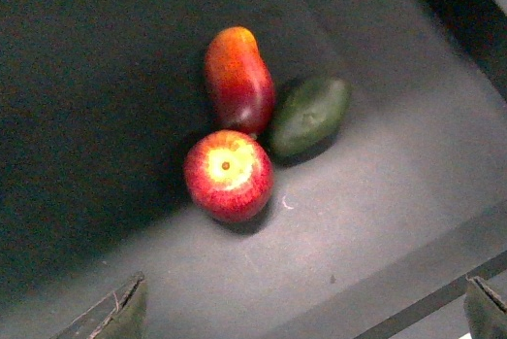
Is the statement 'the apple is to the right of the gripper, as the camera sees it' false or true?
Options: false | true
false
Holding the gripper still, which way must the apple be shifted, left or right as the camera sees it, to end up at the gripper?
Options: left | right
right
